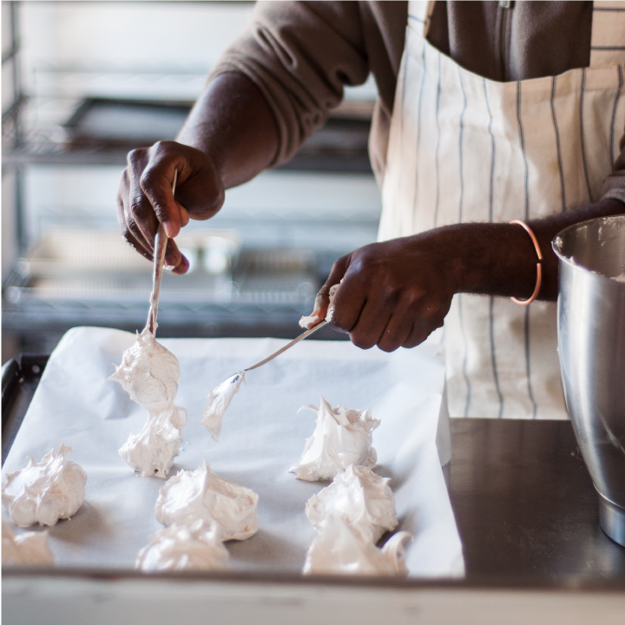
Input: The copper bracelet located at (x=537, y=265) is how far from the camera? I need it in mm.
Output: 859 millimeters
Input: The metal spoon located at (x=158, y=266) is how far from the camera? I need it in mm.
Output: 849 millimeters
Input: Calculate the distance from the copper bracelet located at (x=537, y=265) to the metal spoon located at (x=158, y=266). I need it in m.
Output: 0.295 meters
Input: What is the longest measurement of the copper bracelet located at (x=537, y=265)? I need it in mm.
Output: 63 millimeters
